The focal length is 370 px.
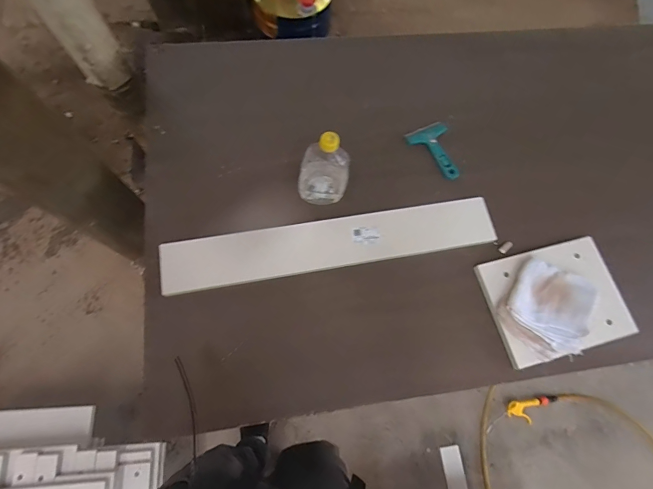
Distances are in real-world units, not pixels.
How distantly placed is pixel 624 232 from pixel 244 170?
2.764 feet

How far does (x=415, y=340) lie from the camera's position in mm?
694

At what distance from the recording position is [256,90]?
839mm

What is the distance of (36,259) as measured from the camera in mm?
1275

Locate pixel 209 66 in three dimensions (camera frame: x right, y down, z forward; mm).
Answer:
(-260, -397, 819)

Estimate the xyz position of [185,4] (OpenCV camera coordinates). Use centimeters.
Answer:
(-57.9, -98.8, 151.6)

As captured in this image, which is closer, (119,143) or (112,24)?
(119,143)

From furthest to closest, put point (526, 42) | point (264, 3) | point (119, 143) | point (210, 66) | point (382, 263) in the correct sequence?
point (119, 143) > point (264, 3) > point (526, 42) > point (210, 66) > point (382, 263)

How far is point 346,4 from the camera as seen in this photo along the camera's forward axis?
1.701 m

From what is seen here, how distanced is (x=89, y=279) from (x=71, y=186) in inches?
25.95

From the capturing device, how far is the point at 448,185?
31.88 inches

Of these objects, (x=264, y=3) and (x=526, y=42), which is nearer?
(x=526, y=42)

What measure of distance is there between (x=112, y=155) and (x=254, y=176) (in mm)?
882

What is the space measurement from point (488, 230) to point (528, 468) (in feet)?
3.077

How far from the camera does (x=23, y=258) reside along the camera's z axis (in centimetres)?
127.3

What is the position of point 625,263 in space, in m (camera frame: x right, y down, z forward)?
(0.642, 0.040, 0.790)

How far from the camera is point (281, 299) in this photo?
0.696 m

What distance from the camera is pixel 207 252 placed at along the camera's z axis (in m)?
0.702

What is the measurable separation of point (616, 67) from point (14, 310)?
1.847 m

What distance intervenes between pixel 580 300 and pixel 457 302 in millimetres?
236

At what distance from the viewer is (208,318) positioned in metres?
0.680

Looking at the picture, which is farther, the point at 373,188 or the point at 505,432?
the point at 505,432

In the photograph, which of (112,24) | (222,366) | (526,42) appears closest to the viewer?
(222,366)
